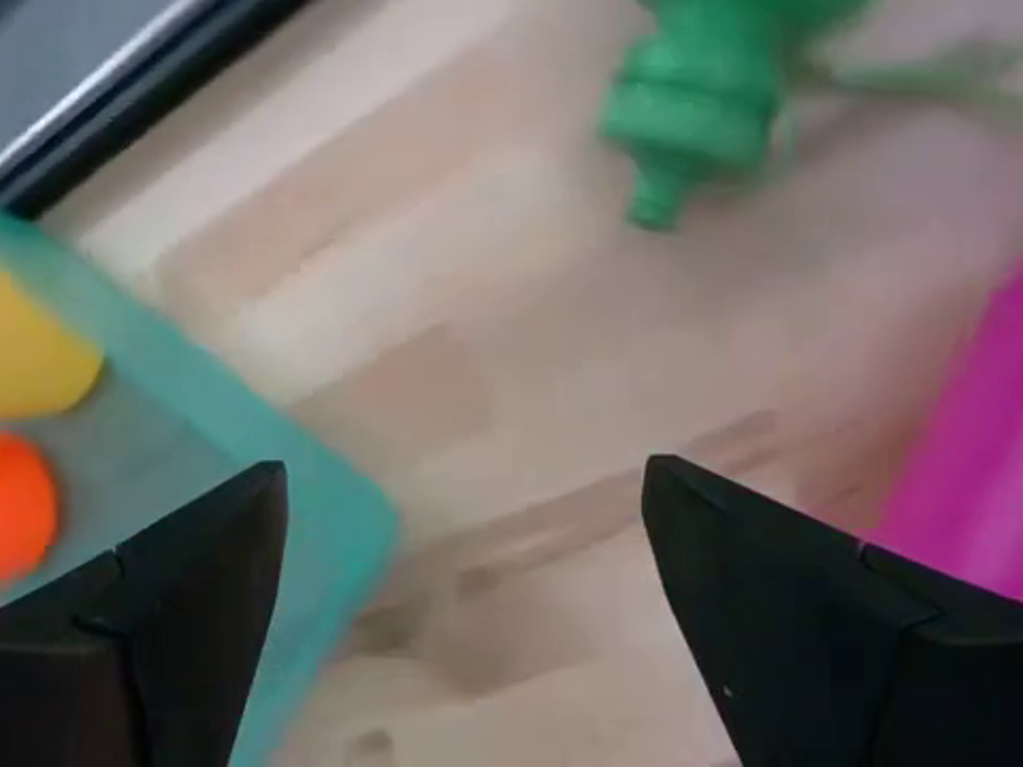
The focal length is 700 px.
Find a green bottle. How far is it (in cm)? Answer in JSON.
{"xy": [697, 94], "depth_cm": 18.2}
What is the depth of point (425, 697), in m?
0.270
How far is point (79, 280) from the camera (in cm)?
31.2
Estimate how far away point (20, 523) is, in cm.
31.1
